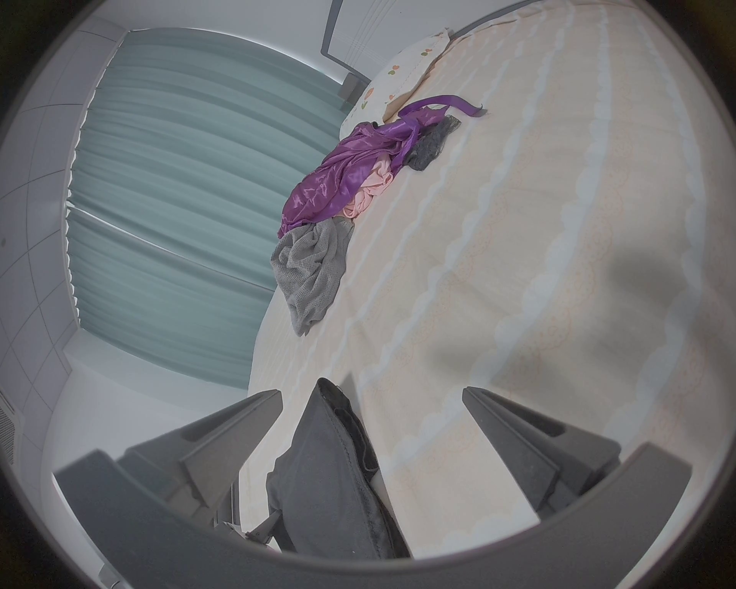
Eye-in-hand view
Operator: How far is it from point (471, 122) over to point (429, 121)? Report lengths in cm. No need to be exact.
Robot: 7
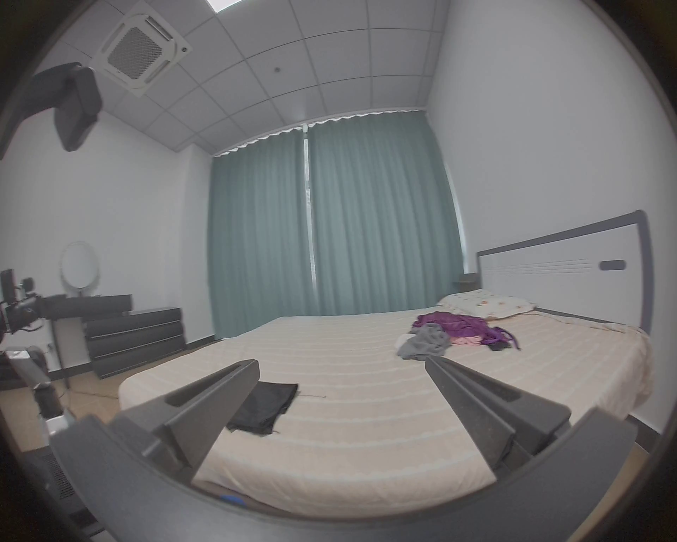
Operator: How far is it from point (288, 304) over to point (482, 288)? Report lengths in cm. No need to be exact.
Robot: 203
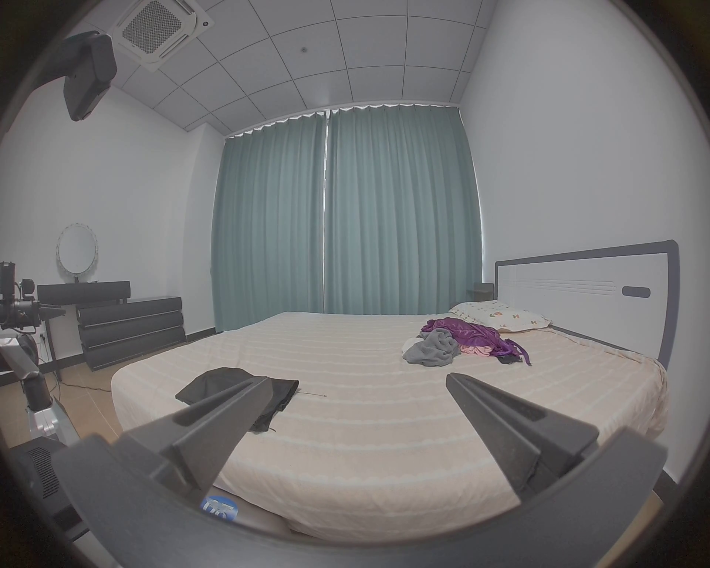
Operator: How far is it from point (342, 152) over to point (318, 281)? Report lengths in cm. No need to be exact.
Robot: 150
